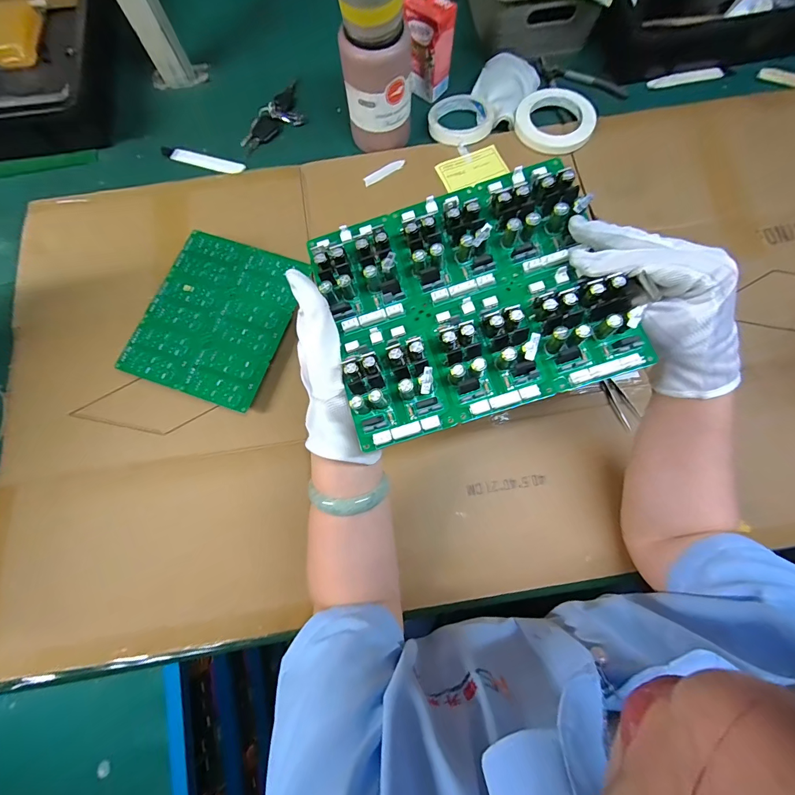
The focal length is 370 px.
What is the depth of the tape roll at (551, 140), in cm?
55.3
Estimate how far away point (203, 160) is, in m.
0.57
